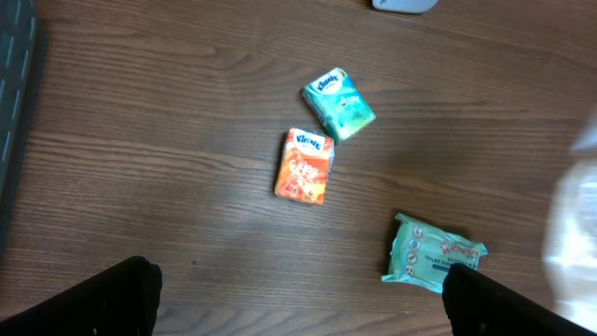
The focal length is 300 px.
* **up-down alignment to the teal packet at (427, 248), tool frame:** Down 0.161 metres
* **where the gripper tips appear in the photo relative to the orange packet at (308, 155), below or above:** Below
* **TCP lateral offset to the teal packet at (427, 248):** Right 0.146 metres
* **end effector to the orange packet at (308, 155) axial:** 0.222 metres
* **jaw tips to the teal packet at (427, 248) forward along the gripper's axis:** 0.199 metres
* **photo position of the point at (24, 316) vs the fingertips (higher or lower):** Lower
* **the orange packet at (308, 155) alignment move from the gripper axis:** Right 0.009 metres, down 0.055 metres
